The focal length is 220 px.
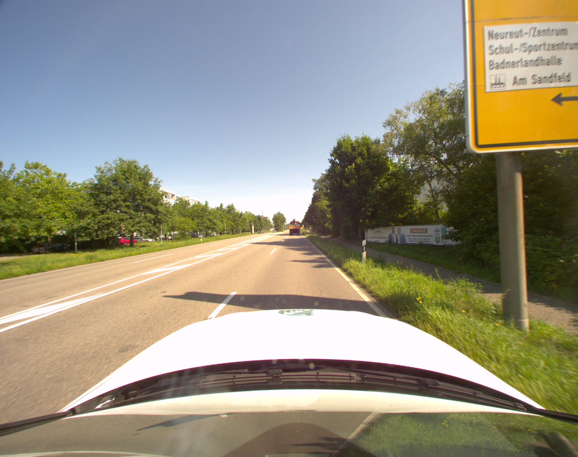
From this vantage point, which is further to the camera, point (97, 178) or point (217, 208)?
point (217, 208)

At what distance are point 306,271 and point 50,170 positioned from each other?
4727 cm

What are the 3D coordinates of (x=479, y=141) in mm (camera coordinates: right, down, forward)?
(2573, -1171, 2985)

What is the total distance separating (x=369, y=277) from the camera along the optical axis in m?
5.72

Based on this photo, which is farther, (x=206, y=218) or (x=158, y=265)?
(x=206, y=218)

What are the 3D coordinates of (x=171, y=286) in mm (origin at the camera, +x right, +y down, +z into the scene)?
(-3370, 1610, 5987)

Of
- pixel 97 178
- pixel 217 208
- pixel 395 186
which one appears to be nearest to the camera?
pixel 395 186

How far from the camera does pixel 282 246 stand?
61.6ft

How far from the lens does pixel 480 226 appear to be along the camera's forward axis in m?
7.36

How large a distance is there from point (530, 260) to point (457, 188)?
446cm

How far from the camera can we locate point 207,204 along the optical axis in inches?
2353

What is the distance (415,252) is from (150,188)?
30.4 meters

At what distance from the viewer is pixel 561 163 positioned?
5775 mm

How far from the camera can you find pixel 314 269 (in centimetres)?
782

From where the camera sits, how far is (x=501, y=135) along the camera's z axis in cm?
298

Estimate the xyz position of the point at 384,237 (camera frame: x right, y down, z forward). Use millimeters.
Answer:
(8073, 920, 19063)

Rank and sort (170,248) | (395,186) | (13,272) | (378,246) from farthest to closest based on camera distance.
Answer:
(170,248)
(395,186)
(378,246)
(13,272)

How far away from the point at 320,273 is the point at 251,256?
617 cm

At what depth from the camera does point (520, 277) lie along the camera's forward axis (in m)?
5.61

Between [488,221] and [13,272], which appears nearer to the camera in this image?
[488,221]

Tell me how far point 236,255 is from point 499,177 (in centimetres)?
1207

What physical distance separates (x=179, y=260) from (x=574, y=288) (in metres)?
13.8

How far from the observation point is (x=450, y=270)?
753 cm
